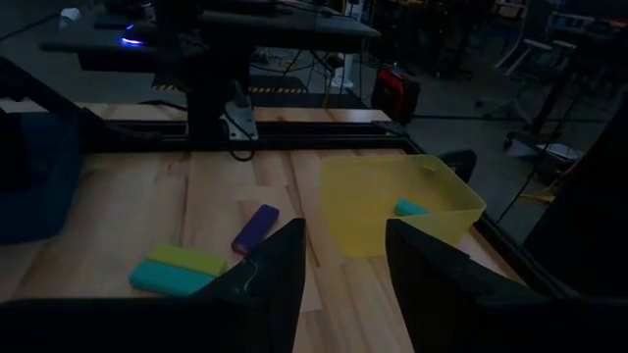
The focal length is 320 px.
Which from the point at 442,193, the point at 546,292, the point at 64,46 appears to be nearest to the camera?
the point at 546,292

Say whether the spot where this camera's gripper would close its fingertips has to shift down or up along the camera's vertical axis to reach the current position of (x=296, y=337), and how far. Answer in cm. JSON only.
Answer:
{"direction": "down", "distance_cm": 12.4}

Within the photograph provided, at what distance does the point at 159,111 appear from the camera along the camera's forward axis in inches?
23.44

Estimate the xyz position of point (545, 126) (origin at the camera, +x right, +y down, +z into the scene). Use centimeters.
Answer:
(212.1, -48.3, 293.7)

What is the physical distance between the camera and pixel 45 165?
0.416m

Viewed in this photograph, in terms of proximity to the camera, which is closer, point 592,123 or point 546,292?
point 546,292

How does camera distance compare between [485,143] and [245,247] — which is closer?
[245,247]

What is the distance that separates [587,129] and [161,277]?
12.836 feet

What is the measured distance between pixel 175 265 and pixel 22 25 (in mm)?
4218

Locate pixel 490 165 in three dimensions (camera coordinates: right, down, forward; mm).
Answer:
(1312, -103, 2403)

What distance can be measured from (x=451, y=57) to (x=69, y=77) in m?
4.173

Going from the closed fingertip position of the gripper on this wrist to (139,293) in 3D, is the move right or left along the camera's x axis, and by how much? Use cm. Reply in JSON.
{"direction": "left", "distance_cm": 17.7}

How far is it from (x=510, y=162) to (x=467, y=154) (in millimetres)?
2315

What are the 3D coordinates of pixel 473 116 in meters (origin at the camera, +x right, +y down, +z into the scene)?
(1.565, -0.627, 3.172)

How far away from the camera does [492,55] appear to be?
4.160m

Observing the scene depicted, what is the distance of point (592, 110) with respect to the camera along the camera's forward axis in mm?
3319

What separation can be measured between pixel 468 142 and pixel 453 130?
0.213 metres

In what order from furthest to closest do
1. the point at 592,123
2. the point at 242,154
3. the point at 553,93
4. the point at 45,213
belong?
the point at 592,123 > the point at 553,93 > the point at 242,154 > the point at 45,213

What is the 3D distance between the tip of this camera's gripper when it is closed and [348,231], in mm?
238

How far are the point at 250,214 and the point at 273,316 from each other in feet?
1.170

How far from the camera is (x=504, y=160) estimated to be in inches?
98.41

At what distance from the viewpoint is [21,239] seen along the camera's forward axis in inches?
12.70

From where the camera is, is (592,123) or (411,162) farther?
(592,123)

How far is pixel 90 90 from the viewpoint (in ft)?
7.541

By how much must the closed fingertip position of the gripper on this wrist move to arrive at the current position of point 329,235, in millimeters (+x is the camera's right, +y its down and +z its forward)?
(5, 52, 286)

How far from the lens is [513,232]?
69.28 inches

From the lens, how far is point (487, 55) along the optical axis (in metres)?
4.211
